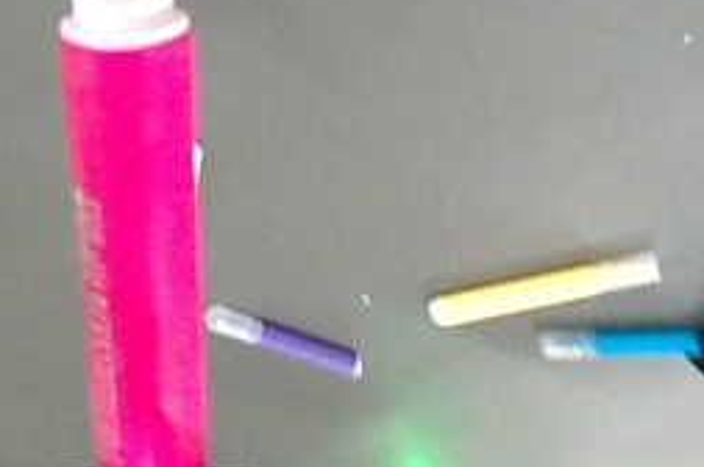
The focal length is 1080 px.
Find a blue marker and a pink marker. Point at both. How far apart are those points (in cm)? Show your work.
Blue marker: at (560, 343), depth ≈ 70.8 cm
Pink marker: at (126, 37), depth ≈ 12.1 cm
Difference in the image plane ≈ 26.4 cm
Depth difference = 70.8 - 12.1 = 58.7 cm
Straight-line distance = sqrt(difference in the image plane^2 + depth difference^2) = sqrt(26.4^2 + 58.7^2) = 64.4 cm
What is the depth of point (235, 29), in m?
0.414
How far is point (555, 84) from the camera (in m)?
0.452
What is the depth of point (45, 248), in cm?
57.3
